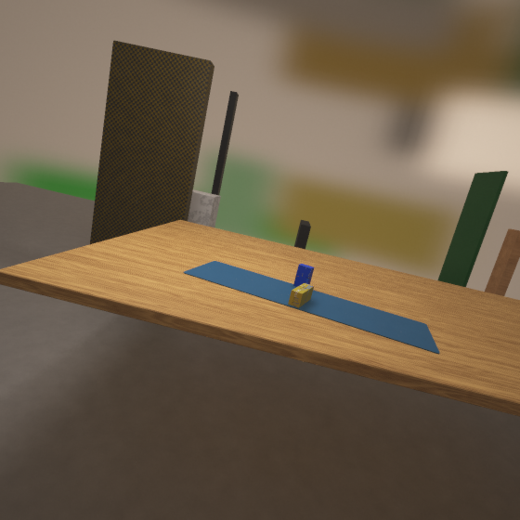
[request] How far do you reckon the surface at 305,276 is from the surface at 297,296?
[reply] Around 0.182m.
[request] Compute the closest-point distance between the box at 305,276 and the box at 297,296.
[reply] Around 0.075m.
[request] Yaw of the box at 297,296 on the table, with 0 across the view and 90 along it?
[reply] Around 65 degrees.
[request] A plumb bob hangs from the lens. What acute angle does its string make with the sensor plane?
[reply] Around 13 degrees.
